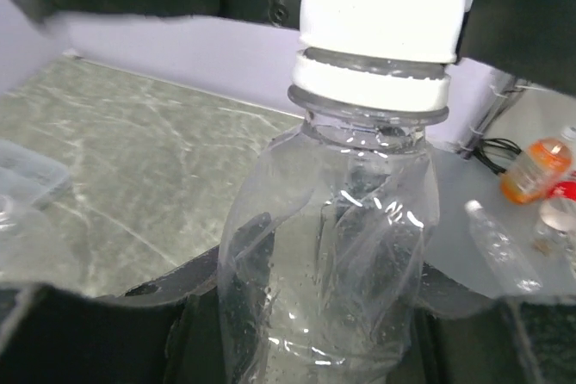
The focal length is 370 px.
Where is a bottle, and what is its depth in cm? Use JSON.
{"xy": [541, 166], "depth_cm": 78.6}
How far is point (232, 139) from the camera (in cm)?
80.2
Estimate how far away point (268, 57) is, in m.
0.869
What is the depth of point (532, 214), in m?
0.850
